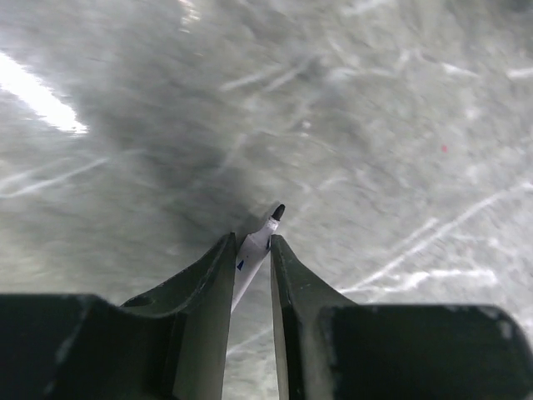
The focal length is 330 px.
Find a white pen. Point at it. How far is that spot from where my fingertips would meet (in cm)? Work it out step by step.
Where the fingertips would meet: pixel (252, 241), depth ≈ 14.9 cm
White pen: pixel (254, 250), depth ≈ 15.1 cm
Ahead = object depth − fingertip depth = 15.1 − 14.9 = 0.2 cm
Right of the fingertips ≈ 0.1 cm
Down from the fingertips ≈ 0.5 cm
Total distance = √(ahead² + right² + down²) = √(0.2² + 0.1² + 0.5²) = 0.5 cm
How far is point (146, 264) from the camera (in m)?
0.14
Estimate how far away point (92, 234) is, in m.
0.13
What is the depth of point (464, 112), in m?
0.17
